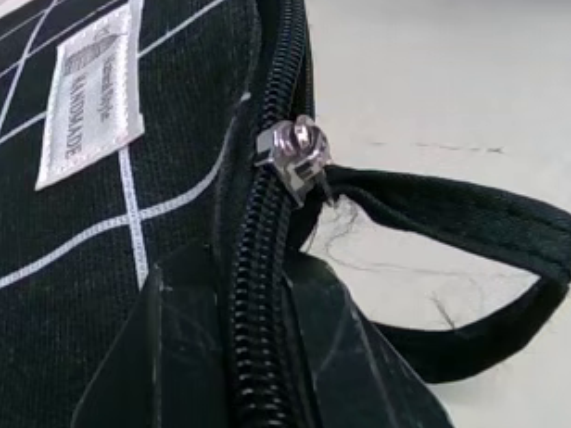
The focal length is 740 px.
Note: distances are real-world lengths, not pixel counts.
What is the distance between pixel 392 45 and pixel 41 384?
0.492 feet

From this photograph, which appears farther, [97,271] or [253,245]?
[97,271]

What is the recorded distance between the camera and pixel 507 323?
11.7 centimetres

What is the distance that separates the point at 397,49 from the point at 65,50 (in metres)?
0.09

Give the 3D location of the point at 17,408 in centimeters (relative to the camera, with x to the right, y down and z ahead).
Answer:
(-4.2, 3.0, 10.8)

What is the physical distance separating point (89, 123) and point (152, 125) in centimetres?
2.1

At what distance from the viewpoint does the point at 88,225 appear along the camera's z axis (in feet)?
0.41

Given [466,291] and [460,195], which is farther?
[466,291]

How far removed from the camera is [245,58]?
12.4 centimetres

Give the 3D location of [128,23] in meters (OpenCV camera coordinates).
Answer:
(-0.037, -0.045, 0.168)

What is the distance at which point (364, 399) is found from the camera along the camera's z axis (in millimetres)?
67

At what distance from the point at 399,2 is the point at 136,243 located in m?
0.15

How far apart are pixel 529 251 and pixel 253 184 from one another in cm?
3.4

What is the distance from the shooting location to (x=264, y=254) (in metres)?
0.08

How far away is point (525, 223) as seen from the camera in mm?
93

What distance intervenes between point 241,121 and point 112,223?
3.2cm

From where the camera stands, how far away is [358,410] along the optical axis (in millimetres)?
66

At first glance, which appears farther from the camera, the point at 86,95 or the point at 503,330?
the point at 86,95

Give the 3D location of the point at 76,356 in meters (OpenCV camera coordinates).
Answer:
(-0.032, 0.022, 0.109)

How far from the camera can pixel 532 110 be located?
0.19 metres

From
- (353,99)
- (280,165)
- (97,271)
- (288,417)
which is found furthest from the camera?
(353,99)

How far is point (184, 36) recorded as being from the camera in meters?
0.15

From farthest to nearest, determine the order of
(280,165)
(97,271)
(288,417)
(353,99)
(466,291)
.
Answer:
(353,99) → (466,291) → (97,271) → (280,165) → (288,417)
